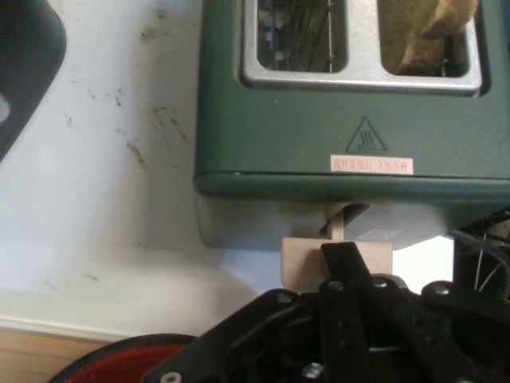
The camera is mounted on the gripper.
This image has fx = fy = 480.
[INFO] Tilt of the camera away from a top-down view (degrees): 16 deg
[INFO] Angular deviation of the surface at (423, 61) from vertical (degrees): 16 deg
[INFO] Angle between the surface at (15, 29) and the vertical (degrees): 6 deg
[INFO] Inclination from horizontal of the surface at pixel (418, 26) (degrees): 82 deg
